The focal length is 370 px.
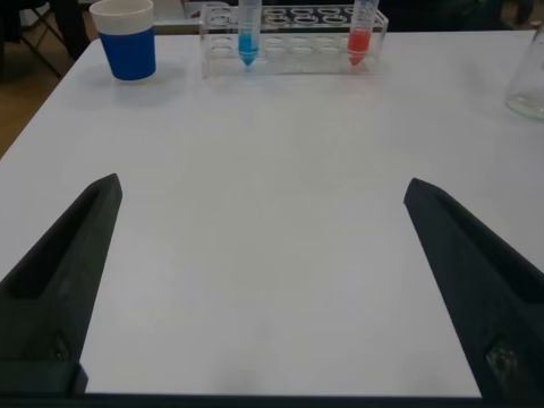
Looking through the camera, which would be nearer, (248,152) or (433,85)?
(248,152)

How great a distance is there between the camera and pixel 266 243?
291 millimetres

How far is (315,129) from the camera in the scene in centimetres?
41.2

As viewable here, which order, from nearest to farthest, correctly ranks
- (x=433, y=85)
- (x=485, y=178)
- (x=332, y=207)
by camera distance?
(x=332, y=207) → (x=485, y=178) → (x=433, y=85)

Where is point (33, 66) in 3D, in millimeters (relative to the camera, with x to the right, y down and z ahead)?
(-1483, -859, 2112)

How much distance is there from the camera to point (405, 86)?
498 mm

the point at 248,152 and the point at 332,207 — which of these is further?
the point at 248,152

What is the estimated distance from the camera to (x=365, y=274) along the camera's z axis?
276 mm

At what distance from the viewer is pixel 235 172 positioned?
0.351 m

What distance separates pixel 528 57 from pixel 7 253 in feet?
1.778

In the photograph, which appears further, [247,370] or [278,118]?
[278,118]

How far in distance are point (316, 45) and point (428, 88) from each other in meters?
0.161

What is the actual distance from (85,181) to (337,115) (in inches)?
11.24

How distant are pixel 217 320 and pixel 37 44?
2.642m

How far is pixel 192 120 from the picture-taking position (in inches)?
16.27

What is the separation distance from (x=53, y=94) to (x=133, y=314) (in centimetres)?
35.0

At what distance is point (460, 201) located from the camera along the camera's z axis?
1.123ft

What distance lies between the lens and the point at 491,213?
33.2 centimetres

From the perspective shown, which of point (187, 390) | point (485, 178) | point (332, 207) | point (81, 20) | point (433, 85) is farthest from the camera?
point (81, 20)

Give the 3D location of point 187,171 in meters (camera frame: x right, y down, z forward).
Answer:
(-0.082, -0.031, 0.348)

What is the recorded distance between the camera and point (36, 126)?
388mm

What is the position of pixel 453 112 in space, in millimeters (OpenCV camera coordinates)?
(213, -108, 455)

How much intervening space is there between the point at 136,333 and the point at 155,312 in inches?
0.73
